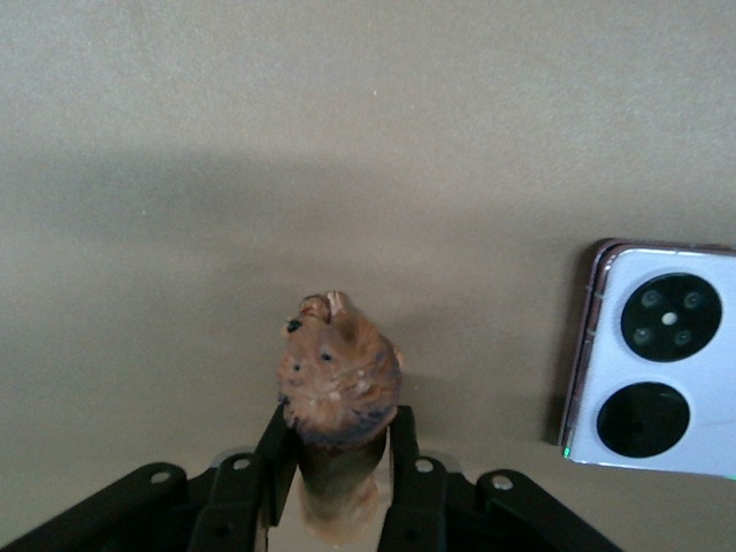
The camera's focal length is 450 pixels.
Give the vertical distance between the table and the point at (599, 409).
1.7 cm

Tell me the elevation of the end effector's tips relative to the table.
2.2 cm

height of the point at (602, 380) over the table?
1.7 cm

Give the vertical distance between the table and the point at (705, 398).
1.7 cm

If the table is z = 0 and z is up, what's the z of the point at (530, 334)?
0.0 cm

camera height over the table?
16.1 cm

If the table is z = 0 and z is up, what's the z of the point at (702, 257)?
1.6 cm

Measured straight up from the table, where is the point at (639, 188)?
0.0 cm

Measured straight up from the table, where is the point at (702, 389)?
1.7 cm

